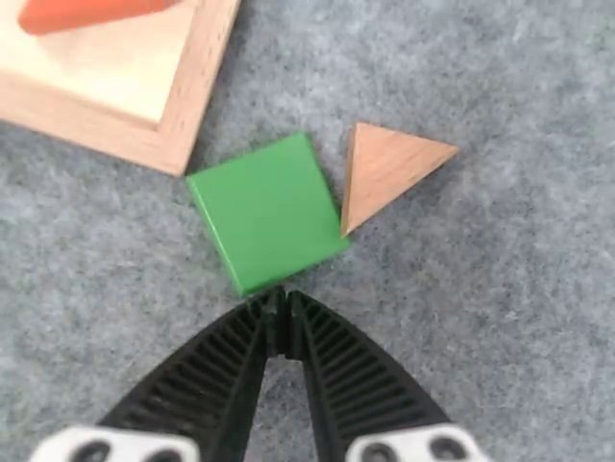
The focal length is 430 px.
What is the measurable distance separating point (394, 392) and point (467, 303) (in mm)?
63

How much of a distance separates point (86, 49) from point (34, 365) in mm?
85

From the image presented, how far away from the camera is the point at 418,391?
0.088 meters

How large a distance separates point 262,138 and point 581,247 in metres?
0.114

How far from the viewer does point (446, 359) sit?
141 mm

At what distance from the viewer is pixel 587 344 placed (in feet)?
0.499

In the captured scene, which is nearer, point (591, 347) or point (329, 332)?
point (329, 332)

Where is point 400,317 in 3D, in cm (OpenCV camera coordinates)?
(2.6, 2.7, 13.7)

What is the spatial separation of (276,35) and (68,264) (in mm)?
86

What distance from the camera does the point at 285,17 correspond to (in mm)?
127

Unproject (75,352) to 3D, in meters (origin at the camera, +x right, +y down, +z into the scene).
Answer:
(-0.066, 0.033, 0.118)

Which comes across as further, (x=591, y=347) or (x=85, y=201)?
(x=591, y=347)

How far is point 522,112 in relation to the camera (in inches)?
5.66

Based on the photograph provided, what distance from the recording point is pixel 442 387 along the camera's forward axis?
0.141 meters

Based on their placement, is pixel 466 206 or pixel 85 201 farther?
pixel 466 206

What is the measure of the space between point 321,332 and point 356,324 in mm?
29

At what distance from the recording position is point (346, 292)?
0.437ft

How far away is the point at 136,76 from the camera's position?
11.6 centimetres

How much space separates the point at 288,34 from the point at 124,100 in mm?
50

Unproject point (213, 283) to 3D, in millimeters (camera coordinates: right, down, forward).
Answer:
(-30, 15, 125)

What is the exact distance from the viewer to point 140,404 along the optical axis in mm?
83
